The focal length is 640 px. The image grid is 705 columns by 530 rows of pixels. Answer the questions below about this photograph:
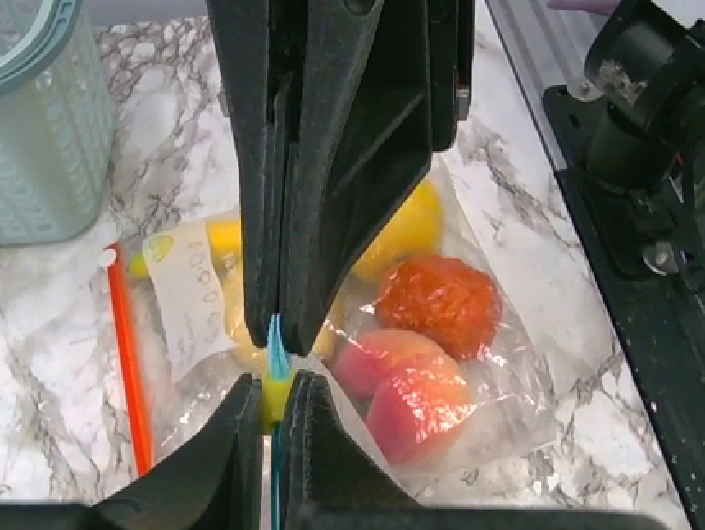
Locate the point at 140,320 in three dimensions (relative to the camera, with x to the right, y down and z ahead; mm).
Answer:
(-153, 40, 452)

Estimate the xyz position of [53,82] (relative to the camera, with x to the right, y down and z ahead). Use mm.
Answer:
(-183, -111, 387)

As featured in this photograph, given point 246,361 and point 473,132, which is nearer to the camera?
point 246,361

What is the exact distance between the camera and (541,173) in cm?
54.2

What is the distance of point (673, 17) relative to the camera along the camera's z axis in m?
0.406

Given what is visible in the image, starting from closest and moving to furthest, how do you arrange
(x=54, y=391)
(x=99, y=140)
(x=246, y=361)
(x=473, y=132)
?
(x=246, y=361), (x=54, y=391), (x=99, y=140), (x=473, y=132)

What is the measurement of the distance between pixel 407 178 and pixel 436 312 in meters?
0.207

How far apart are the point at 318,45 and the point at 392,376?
0.246 meters

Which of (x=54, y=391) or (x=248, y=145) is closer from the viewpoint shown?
(x=248, y=145)

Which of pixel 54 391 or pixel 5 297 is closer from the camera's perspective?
pixel 54 391

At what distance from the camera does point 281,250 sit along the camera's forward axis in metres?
0.148

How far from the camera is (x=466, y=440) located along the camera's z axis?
392 millimetres

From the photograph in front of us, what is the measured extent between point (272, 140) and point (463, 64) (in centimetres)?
6.7

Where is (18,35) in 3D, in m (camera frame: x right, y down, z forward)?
(-0.273, -0.187, 0.518)

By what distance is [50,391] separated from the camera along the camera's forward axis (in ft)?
1.373

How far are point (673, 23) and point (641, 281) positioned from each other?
0.573 ft

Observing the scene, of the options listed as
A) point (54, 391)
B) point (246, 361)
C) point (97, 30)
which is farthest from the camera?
point (97, 30)

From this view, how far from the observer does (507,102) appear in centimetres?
58.8

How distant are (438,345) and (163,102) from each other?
35.2 cm

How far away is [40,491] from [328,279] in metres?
0.323

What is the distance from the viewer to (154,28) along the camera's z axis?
2.091ft

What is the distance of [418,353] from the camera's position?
37.1 cm

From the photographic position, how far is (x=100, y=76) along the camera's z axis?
0.500m
